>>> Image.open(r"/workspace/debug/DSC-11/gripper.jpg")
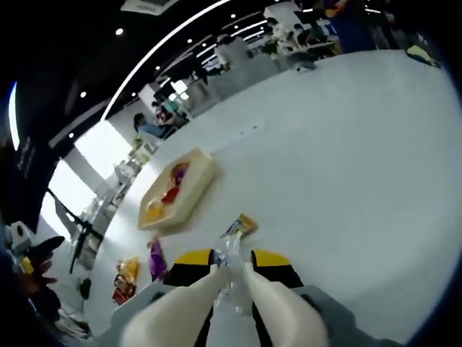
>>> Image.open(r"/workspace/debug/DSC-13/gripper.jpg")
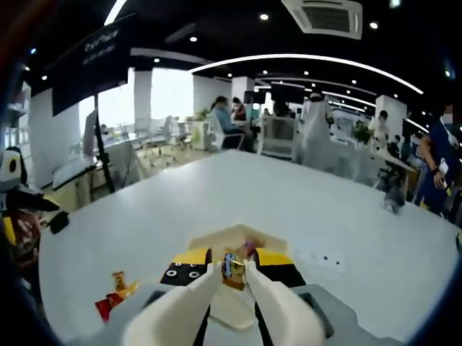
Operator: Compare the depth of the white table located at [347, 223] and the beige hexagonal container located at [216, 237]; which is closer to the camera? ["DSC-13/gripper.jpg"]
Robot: beige hexagonal container
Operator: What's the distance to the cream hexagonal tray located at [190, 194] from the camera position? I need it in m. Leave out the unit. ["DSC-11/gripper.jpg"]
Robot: 0.218
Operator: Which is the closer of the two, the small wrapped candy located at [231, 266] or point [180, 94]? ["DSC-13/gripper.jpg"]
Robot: small wrapped candy located at [231, 266]
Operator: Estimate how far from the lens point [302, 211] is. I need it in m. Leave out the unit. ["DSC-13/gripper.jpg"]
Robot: 0.424
